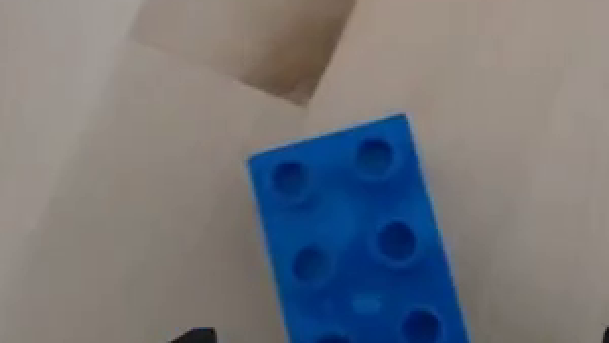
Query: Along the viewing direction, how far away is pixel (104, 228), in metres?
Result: 0.160 m
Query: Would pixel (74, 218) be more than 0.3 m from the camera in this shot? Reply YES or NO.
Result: NO
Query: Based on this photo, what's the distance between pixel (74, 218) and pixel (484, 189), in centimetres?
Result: 9.8 cm
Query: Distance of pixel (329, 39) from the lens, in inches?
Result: 6.3 in
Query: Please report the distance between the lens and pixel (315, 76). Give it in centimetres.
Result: 15.8 cm
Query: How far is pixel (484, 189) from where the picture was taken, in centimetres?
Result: 14.4 cm
